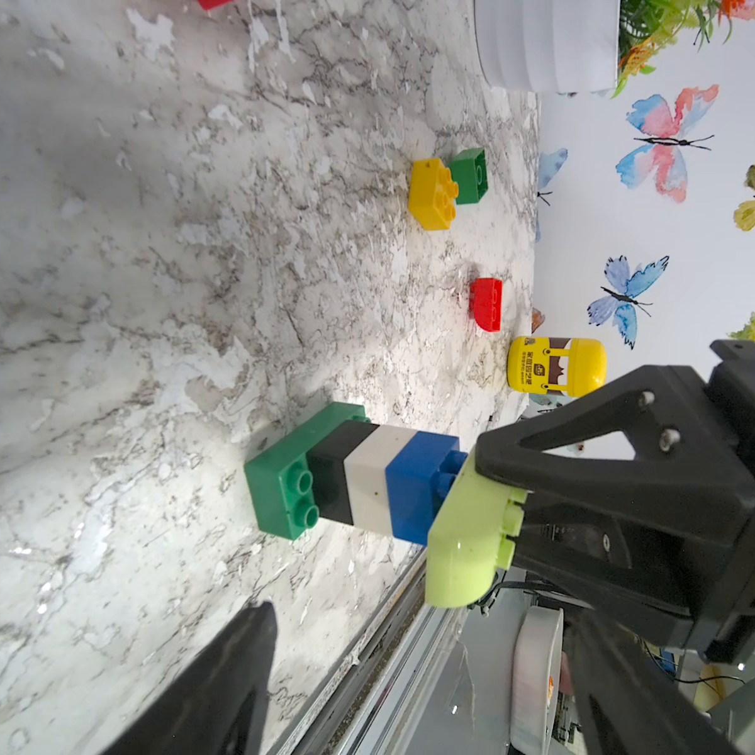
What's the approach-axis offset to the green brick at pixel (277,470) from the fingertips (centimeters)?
7.2
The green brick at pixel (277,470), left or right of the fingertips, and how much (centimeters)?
5.6 left
